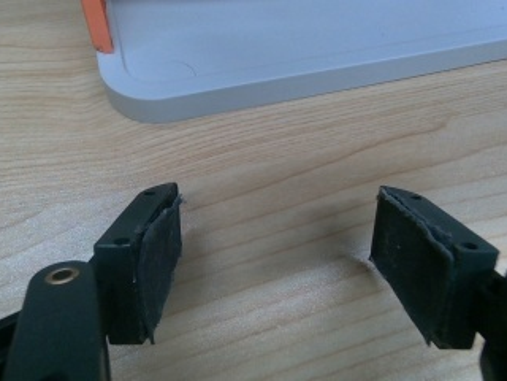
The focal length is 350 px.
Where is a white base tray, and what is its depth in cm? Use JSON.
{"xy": [213, 56], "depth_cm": 14.1}
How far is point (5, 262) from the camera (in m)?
0.102
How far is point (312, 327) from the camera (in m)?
0.099
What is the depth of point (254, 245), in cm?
11.0
